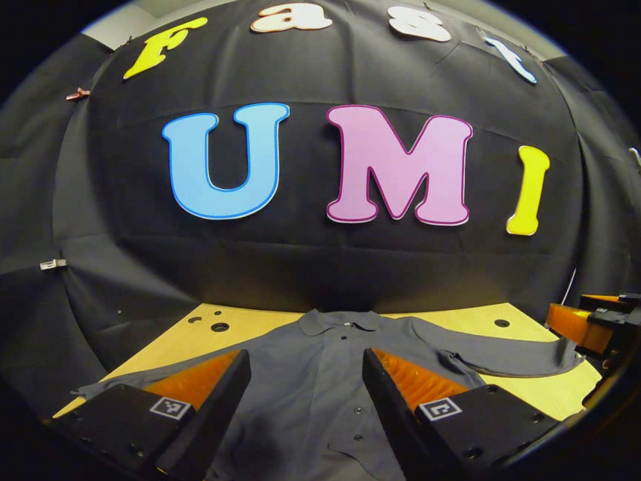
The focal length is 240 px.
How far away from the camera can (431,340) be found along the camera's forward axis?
0.473m

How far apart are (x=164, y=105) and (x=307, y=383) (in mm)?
843

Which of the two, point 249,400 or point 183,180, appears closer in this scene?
point 249,400

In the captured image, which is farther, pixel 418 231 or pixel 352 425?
pixel 418 231

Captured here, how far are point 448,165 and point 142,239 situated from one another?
862mm

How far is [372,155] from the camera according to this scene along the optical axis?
467 mm

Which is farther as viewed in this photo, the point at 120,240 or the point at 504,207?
the point at 120,240

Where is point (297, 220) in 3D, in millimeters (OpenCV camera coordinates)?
(-52, -51, 533)

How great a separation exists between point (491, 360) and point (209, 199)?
2.379 ft

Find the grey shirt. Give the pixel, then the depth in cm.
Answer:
(316,390), 34.1 cm

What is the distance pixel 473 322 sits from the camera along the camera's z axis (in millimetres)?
543

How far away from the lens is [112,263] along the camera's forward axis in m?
0.549

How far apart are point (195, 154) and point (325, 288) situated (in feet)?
1.701

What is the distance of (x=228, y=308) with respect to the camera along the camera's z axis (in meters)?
0.687

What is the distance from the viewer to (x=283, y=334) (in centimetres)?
54.0

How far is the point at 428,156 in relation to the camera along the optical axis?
45.5cm

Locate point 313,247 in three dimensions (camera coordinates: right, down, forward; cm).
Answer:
(-1.7, 1.9, 55.9)

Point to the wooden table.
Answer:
(515, 324)

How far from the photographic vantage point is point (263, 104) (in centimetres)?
44.8
